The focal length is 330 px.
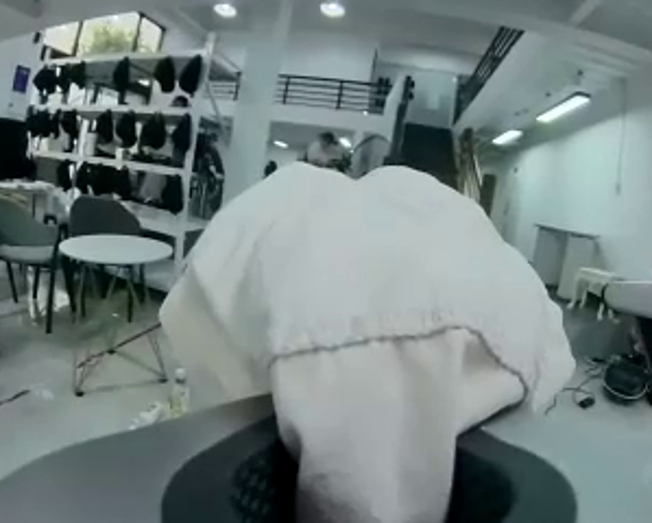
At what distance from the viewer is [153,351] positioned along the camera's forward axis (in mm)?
1791

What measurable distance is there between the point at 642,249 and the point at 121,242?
3907 millimetres

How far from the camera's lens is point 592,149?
3.127 metres

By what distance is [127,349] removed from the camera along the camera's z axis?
1755 millimetres

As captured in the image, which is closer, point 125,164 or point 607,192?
point 125,164

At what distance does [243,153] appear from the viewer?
2.476 meters

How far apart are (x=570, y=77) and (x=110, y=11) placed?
17.482 feet

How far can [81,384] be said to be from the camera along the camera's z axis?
54.18 inches

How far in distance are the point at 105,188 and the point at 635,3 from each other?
429.8 cm

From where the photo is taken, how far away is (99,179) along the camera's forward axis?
2243 millimetres

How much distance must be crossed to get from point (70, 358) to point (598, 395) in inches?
123.10

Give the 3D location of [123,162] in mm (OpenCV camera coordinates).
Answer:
(-1506, -684, 2180)

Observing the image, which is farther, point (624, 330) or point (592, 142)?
point (592, 142)

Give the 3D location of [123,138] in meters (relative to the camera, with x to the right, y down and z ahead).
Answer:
(-1.494, -0.845, 2.115)

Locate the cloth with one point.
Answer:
(365, 310)

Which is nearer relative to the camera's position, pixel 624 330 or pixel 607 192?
pixel 624 330

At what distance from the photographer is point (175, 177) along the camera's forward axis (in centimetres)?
212.2

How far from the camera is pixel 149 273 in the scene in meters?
2.355
